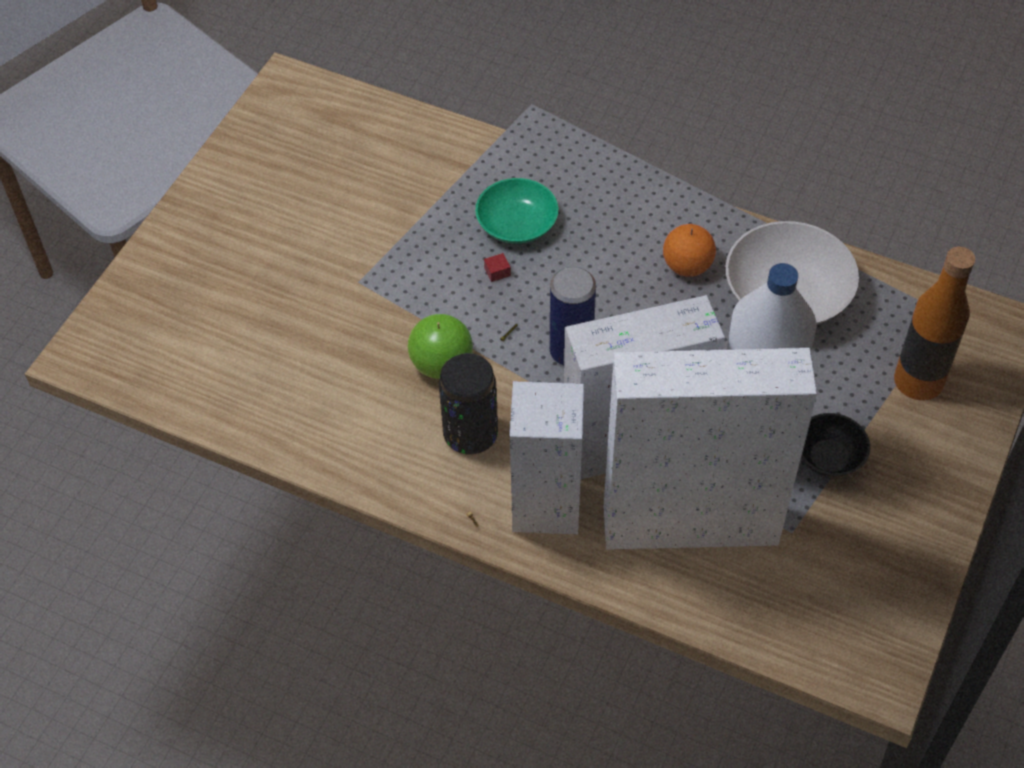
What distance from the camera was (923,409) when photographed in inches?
74.67

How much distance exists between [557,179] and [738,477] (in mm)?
597

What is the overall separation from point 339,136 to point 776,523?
2.687 ft

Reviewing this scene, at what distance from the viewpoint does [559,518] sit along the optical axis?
177.9cm

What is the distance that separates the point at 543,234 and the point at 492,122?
1.493 m

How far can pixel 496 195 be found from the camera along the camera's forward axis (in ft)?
6.811

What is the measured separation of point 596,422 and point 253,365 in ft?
1.484

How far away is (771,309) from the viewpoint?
64.43 inches

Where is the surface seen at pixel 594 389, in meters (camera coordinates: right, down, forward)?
(0.087, 0.006, 1.701)

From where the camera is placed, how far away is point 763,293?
1.641 meters

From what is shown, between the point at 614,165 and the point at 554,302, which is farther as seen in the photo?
the point at 614,165

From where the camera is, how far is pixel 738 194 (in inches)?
131.61

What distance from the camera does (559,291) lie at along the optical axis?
1834 mm

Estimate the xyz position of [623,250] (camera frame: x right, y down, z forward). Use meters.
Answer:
(0.142, -0.170, 2.040)

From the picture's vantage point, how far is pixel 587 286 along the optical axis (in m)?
1.838

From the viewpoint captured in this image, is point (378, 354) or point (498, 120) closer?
point (378, 354)

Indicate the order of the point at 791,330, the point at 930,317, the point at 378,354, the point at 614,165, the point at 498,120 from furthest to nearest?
the point at 498,120
the point at 614,165
the point at 378,354
the point at 930,317
the point at 791,330
